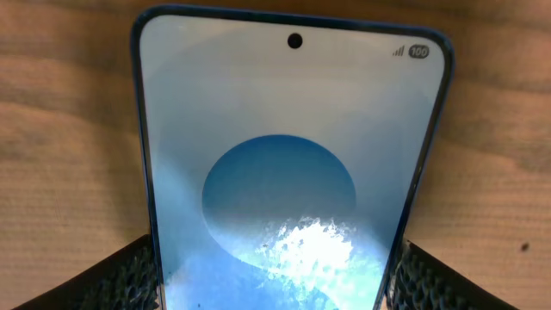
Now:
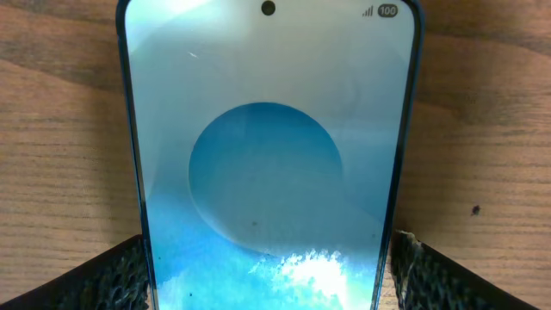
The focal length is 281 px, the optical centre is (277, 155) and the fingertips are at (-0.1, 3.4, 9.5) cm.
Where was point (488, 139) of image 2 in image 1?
[547, 184]
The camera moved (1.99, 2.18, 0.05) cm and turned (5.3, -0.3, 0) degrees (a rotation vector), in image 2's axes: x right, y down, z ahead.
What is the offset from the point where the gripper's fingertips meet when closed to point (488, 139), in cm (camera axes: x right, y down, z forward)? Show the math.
Match in image 1: (547, 184)
Lens distortion: small
Corrected for the turn = (547, 184) rotated by (-5.3, 0.3, 0) degrees = (554, 211)
Shift in y = 211 - 139 = 72 px
Pixels from centre = 211 - 155 = 56 px
Depth = (focal length * move down - pixels from centre * move ahead) / shift = (281 * 2.18 - 56 * 0.05) / 72 = (612.58 - 2.8) / 72 = 609.78 / 72 = 8.5 cm
Right of the camera = (x - centre x) * depth / focal length = (488 - 277) * 8.5 / 281 = 6.4 cm
Down from the camera = (y - centre y) * depth / focal length = (139 - 155) * 8.5 / 281 = -0.5 cm
From the fingertips = (right, down, depth) - fingertips = (6.4, -0.5, 8.5) - (-0.1, 3.4, 9.5) = (6.5, -3.9, -1.0) cm
Between the fingers? no
